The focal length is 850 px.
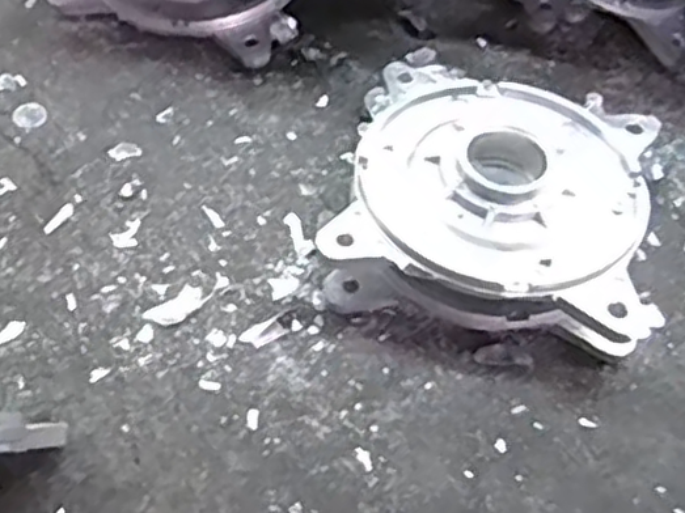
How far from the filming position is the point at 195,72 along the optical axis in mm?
490

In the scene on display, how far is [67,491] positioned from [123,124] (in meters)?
0.205

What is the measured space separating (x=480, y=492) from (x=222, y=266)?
16.2 centimetres

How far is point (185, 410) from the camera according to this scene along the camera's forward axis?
37.9 centimetres

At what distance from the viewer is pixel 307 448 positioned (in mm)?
375

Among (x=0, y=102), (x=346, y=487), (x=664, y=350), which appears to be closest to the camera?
(x=346, y=487)

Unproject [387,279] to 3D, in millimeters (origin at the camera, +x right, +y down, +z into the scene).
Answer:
(21, 11, 408)

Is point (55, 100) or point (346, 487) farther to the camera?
point (55, 100)

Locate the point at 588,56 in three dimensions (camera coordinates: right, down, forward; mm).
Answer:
(148, -120, 520)

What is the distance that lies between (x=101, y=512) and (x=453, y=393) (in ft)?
0.538

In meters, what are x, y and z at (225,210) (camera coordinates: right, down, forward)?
(-0.061, -0.024, 0.441)

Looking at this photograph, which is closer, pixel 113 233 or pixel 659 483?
pixel 659 483

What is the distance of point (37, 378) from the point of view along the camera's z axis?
38.1cm

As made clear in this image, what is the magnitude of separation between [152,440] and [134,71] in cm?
22.6

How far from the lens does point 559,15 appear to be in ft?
1.716

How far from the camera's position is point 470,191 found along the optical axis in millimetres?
401

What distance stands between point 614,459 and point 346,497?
0.121 m

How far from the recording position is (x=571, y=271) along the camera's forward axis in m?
0.383

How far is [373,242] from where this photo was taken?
1.281 ft

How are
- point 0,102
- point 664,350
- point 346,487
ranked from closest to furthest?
point 346,487 → point 664,350 → point 0,102

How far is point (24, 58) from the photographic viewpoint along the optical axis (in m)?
0.489

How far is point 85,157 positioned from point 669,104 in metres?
0.332

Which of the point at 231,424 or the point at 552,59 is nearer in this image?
the point at 231,424
